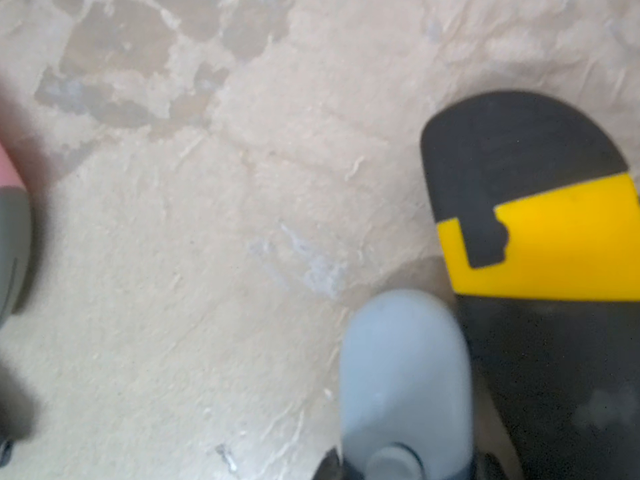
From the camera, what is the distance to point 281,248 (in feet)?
0.361

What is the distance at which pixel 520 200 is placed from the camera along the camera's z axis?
0.082 meters

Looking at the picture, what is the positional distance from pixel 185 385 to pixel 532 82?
4.12 inches

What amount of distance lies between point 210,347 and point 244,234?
0.087ft

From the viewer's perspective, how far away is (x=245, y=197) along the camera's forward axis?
113 millimetres

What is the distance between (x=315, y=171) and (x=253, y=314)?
3.5cm

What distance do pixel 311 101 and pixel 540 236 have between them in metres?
0.060

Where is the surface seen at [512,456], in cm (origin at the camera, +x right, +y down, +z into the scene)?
(4.1, 4.3, 9.1)

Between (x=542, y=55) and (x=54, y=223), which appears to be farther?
(x=54, y=223)

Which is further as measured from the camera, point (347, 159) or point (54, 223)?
point (54, 223)

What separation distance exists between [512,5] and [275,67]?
2.22 inches

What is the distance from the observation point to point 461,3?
0.320ft

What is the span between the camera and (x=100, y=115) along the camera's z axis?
12.5 cm

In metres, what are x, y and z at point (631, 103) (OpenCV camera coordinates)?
(0.067, -0.028, 0.086)

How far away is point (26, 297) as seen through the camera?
0.131 meters

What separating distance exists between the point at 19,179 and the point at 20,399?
0.170 feet

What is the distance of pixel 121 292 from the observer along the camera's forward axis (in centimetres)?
12.3

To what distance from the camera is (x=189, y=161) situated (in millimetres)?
118

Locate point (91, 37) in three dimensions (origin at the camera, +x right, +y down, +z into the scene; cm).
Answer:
(-5.6, -4.8, 12.7)

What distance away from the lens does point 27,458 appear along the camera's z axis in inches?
5.14

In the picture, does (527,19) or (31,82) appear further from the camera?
(31,82)
